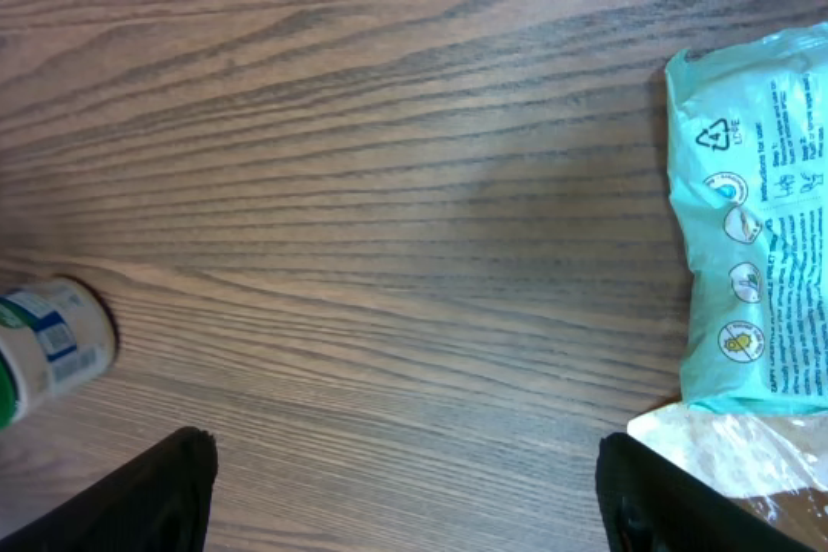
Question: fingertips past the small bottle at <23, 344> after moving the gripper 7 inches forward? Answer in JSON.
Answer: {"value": true}

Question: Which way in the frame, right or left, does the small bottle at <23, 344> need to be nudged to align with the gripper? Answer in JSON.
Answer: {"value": "right"}

